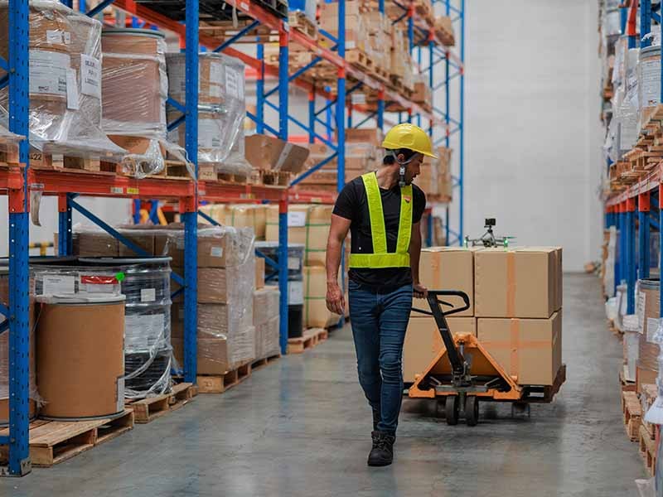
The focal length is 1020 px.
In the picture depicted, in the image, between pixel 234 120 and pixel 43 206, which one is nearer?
pixel 234 120

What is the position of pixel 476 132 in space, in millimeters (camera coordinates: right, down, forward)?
(3616, -2891, 25500)

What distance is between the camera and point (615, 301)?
1319 centimetres

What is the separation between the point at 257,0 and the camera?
9180mm

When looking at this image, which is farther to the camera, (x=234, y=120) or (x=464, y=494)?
(x=234, y=120)

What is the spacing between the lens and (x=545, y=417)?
7195 millimetres

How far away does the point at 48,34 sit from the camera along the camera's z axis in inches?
227

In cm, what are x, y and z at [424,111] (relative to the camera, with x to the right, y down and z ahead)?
(170, -250, 1856)

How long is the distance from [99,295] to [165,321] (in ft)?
3.36

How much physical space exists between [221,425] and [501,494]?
7.93ft

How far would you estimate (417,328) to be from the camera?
282 inches

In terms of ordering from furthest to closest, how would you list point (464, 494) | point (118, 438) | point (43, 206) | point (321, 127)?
1. point (321, 127)
2. point (43, 206)
3. point (118, 438)
4. point (464, 494)

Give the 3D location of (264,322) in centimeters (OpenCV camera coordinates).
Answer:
(-62, 69, 949)

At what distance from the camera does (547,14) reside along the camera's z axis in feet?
82.7

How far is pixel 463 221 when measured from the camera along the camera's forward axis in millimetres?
25438

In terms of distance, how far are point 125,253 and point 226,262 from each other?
0.82 m

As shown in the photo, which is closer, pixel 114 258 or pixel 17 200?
pixel 17 200

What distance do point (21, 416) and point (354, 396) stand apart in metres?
3.26

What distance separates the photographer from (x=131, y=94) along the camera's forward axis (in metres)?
7.05

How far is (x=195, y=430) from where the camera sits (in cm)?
679

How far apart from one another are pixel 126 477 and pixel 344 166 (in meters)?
8.01

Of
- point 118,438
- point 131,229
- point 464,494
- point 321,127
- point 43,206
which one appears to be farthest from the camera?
point 321,127

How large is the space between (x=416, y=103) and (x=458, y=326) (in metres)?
11.3
